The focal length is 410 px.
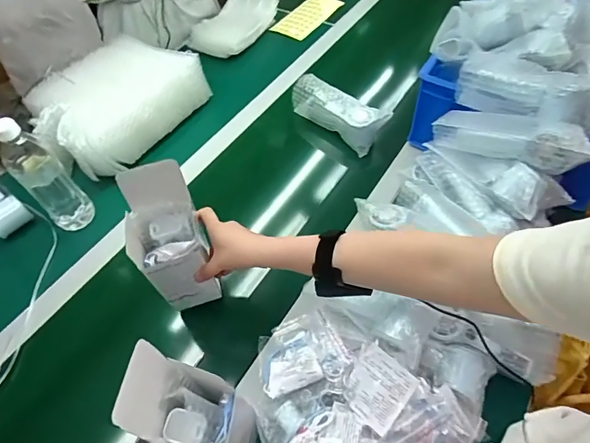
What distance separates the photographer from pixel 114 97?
29.62 inches

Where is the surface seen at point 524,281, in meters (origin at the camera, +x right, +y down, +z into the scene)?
(0.159, 0.041, 0.283)

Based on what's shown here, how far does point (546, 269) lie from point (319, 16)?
1016 mm

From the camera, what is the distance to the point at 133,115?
757 mm

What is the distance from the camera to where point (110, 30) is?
3.265 feet

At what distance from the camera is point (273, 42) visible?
3.472 feet

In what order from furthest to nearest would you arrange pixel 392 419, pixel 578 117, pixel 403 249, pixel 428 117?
pixel 428 117 > pixel 578 117 > pixel 392 419 > pixel 403 249

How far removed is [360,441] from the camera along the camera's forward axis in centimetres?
47.5

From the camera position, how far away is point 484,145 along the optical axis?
60.5 centimetres

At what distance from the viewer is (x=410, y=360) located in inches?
18.90

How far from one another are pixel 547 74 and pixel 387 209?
29.5cm

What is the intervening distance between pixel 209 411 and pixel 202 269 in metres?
0.177

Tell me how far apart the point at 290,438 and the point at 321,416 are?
4.2cm

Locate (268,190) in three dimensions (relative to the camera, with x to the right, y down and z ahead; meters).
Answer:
(-0.090, -0.108, 1.422)

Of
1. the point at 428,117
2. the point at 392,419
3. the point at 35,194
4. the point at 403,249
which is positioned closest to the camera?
the point at 403,249

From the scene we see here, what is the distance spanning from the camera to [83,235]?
2.482 feet

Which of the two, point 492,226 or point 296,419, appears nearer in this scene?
point 296,419

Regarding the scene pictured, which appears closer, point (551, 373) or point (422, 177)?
point (551, 373)

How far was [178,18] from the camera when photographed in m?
0.997

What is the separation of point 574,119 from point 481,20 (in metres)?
0.219

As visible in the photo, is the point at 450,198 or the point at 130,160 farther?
the point at 130,160

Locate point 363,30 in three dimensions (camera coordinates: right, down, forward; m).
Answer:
(0.252, -0.702, 1.485)

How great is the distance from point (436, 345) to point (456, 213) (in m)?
0.198
